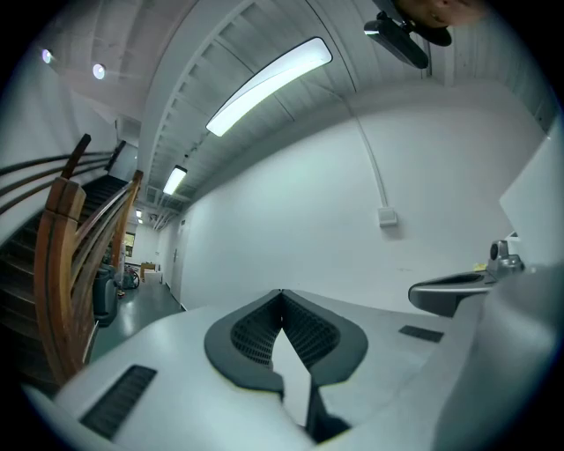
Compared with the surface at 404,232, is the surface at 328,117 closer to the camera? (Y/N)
N
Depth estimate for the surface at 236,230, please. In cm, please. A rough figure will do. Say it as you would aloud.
one hundred thirty-five centimetres
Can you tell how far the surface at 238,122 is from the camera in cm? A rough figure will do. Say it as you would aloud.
one hundred thirty-four centimetres
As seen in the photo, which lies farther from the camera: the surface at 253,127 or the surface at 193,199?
the surface at 193,199
